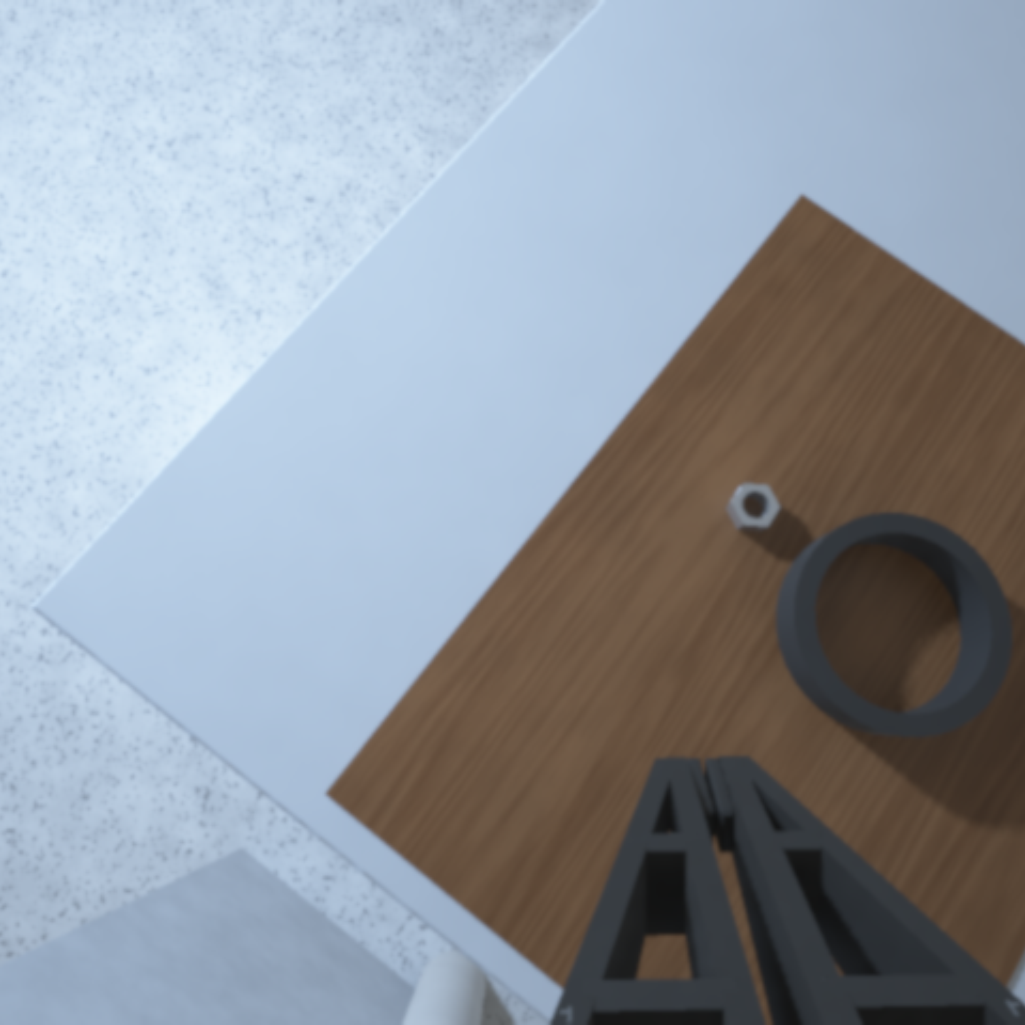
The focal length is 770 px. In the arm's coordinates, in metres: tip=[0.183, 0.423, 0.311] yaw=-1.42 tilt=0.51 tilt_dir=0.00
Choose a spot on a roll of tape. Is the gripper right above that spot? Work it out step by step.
Roll of tape: at (968, 603)
Spot straight below the gripper: (590, 735)
Error right in the image ≈ 0.168 m
Error up in the image ≈ 0.052 m
Image right, in the arm's axes = (cos(yaw), sin(yaw)) = (cos(-1.42), sin(-1.42)) = (0.150, -0.989)
Image up, in the arm's axes = (-sin(yaw), cos(yaw)) = (0.989, 0.150)
Move = error right × image right + error up × image up = 0.168 × (0.150, -0.989) + 0.052 × (0.989, 0.150) = (0.077, -0.158) m
New position = tip + move = (0.183, 0.423) + (0.077, -0.158) = (0.260, 0.265) m
Length of the move = √(0.077² + (-0.158)²) = 0.176 m
Lined up (within 0.02 m)? 0.176 ≥ 0.02, so no
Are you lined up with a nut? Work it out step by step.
Nut: at (763, 498)
Spot straight below the gripper: (590, 735)
Error right in the image ≈ 0.081 m
Error up in the image ≈ 0.102 m
Image right, in the arm's axes = (cos(yaw), sin(yaw)) = (cos(-1.42), sin(-1.42)) = (0.150, -0.989)
Image up, in the arm's axes = (-sin(yaw), cos(yaw)) = (0.989, 0.150)
Move = error right × image right + error up × image up = 0.081 × (0.150, -0.989) + 0.102 × (0.989, 0.150) = (0.113, -0.065) m
New position = tip + move = (0.183, 0.423) + (0.113, -0.065) = (0.296, 0.358) m
Length of the move = √(0.113² + (-0.065)²) = 0.130 m
Lined up (within 0.02 m)? 0.130 ≥ 0.02, so no
